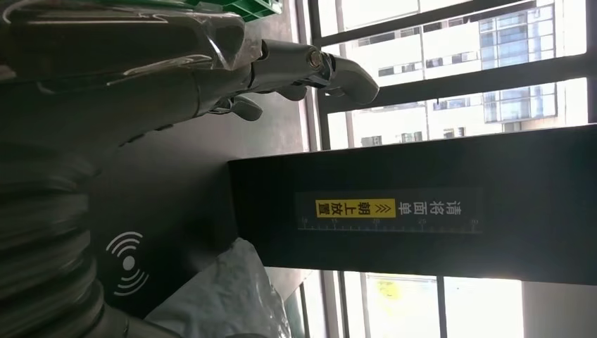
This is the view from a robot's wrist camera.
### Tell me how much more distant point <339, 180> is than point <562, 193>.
74 mm

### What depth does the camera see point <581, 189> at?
224 mm

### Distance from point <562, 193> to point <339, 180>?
176 mm

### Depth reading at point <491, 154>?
244 mm

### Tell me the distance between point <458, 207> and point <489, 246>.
40 mm

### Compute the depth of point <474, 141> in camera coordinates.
247 mm

